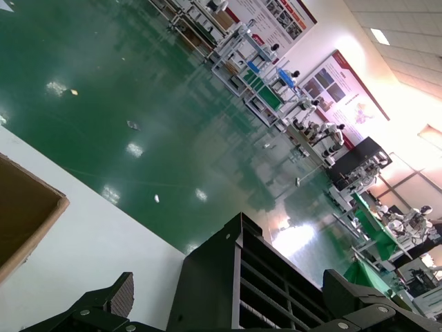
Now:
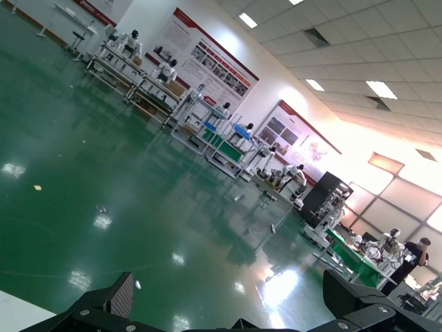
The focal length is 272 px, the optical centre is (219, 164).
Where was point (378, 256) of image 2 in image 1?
[401, 230]
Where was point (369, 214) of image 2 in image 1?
[402, 188]
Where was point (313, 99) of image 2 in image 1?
[374, 54]
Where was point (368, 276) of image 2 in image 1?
[384, 245]
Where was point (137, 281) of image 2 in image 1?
[156, 195]
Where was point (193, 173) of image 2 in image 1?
[228, 114]
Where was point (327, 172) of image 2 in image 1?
[368, 137]
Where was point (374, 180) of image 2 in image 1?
[419, 155]
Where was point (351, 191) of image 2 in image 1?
[390, 161]
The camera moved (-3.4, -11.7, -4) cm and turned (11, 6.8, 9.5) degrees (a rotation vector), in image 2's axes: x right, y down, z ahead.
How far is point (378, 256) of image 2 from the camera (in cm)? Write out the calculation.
In image 1: (401, 230)
Lens distortion: small
With the camera's turn undone = (401, 230) rotated by (-11, -6.8, -9.5) degrees = (378, 253)
Shift in y = 253 - 256 = -3 px, too small to triangulate
Estimated depth ~ 548.8 cm
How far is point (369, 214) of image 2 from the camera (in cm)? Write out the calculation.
In image 1: (402, 188)
Lens distortion: small
With the camera's turn undone = (402, 188) rotated by (-11, -6.8, -9.5) degrees = (368, 211)
Shift in y = 211 - 214 = -3 px, too small to triangulate
Estimated depth ~ 799.2 cm
